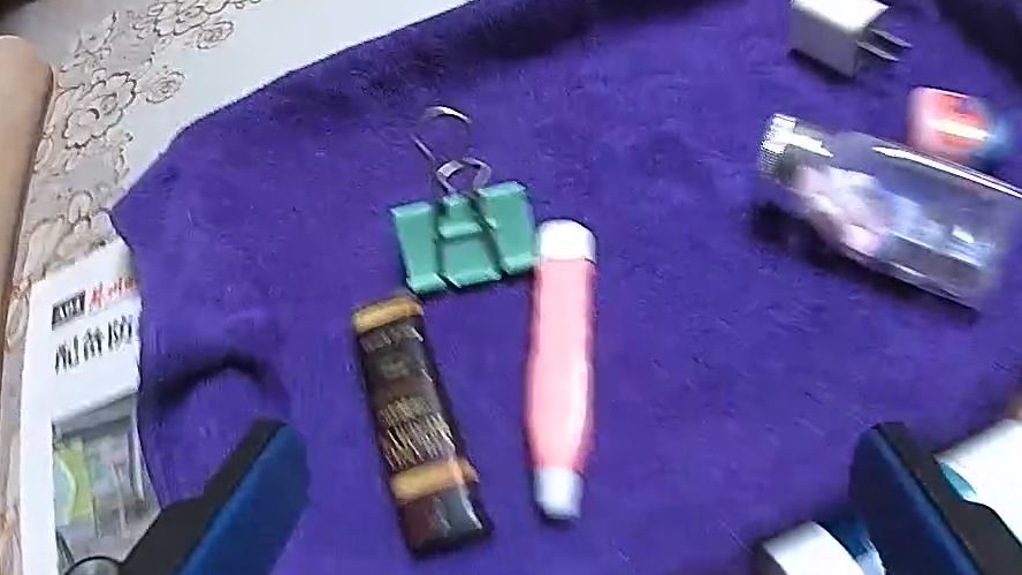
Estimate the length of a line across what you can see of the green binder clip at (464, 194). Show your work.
Actual size ~ 4.0 cm
Edges: (391, 211), (517, 183)
Apparent size = sqrt((517 - 391)**2 + (211 - 183)**2) = 129 px
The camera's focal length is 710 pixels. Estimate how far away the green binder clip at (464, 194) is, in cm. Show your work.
Distance = focal length * actual size / apparent size = 710 * 4.0 / 129 = 22.0 cm
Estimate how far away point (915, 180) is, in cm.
18.9
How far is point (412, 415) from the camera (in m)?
0.185
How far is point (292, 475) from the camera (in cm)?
10.4
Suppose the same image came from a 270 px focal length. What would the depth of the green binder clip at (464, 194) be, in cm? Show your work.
Distance = focal length * actual size / apparent size = 270 * 4.0 / 129 = 8.4 cm
